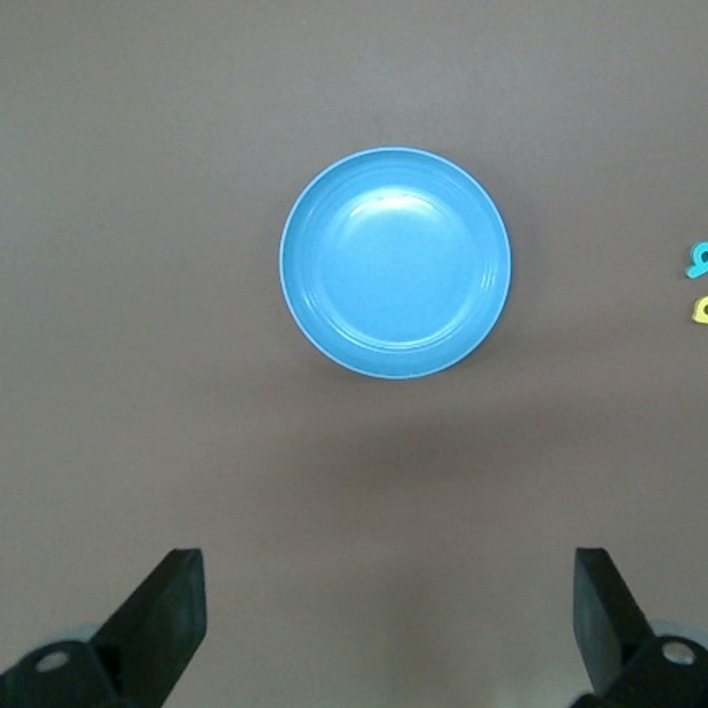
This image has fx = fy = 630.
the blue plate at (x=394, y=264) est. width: 0.197 m.
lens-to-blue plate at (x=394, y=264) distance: 0.549 m.
